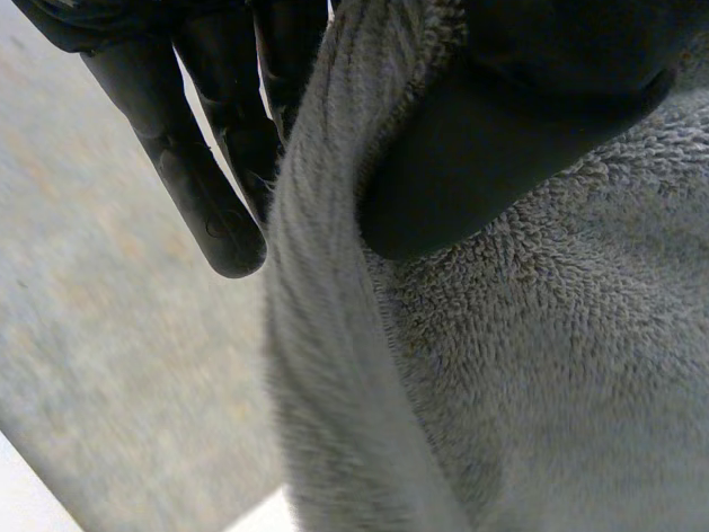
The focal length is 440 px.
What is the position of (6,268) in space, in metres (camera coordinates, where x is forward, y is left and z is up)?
(0.586, 0.466, -0.004)

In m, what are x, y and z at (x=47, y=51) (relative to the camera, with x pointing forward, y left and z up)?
(0.594, 0.414, 0.290)

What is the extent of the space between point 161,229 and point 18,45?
29.5 cm

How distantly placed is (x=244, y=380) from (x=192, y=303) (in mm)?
143

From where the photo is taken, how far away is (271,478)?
700 mm

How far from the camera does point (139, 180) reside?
25.02 inches

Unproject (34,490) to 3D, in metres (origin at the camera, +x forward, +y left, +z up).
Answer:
(0.596, 0.438, -0.308)

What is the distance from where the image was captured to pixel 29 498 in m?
0.593

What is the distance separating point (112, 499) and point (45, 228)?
398 mm

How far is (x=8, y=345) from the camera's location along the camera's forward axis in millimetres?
588

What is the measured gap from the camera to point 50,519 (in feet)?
1.967

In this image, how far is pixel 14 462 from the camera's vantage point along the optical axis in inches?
23.17

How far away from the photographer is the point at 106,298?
625 mm

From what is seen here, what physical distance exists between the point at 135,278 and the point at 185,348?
0.410 ft

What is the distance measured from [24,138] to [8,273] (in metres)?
0.183

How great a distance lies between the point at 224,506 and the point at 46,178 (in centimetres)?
54.5

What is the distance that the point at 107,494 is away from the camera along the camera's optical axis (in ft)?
2.061

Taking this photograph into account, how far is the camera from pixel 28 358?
1.954ft
